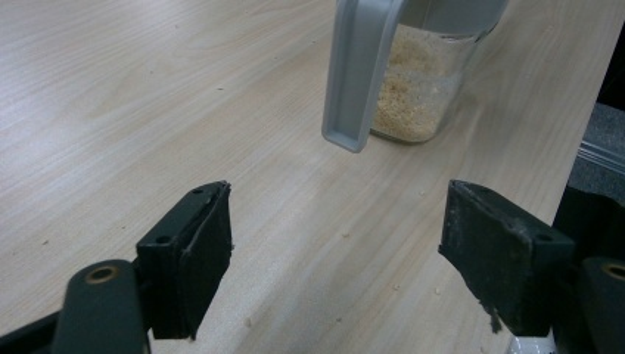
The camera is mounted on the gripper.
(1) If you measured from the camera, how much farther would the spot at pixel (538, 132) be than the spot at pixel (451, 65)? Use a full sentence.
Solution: The spot at pixel (538, 132) is more remote from the camera than the spot at pixel (451, 65) by 54 millimetres.
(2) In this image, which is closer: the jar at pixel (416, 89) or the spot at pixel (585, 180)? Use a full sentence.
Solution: Between the jar at pixel (416, 89) and the spot at pixel (585, 180), the one closer to the camera is the jar at pixel (416, 89).
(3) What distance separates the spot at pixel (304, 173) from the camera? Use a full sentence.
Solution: The spot at pixel (304, 173) appears at a camera distance of 173 millimetres.
